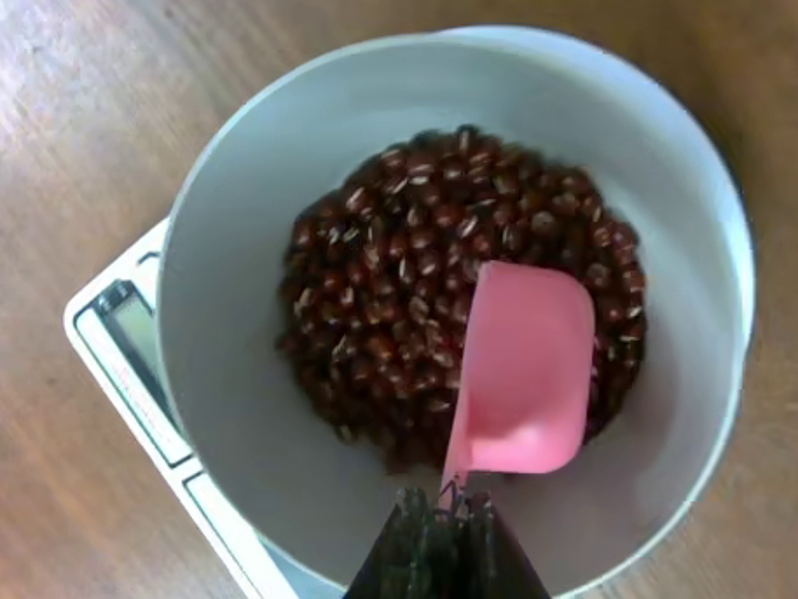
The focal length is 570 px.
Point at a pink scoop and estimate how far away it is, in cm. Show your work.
Pixel: (529, 327)
Endpoints: (510, 472), (542, 270)
Span in the image = sqrt((542 - 510)^2 + (472 - 270)^2) = 205 px
Real span ≈ 4.5 cm
Distance = focal length * real span / span in the image = 570 * 4.5 / 205 = 12.5 cm
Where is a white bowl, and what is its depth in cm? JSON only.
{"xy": [542, 91], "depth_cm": 11.2}
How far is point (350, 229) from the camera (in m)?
0.148
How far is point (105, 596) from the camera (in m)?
0.259
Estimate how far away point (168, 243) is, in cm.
11.7
